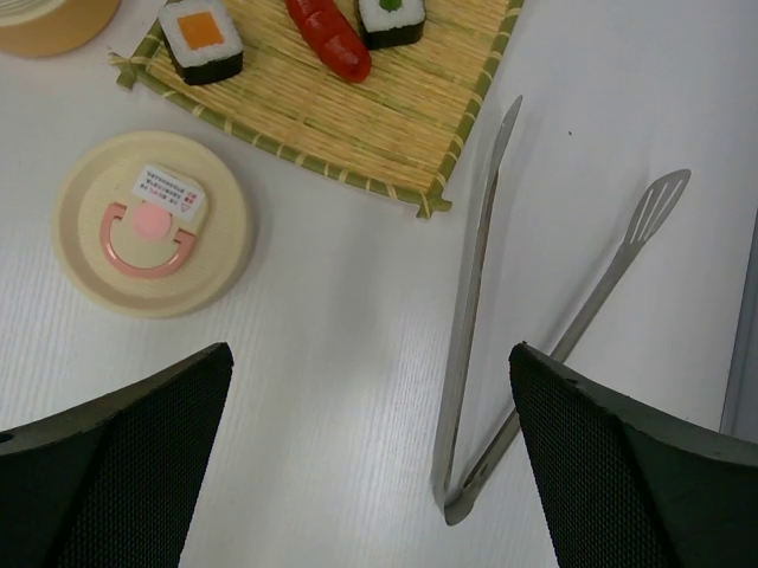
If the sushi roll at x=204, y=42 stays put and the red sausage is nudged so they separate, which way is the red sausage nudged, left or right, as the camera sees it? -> right
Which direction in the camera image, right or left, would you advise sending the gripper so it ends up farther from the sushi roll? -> right
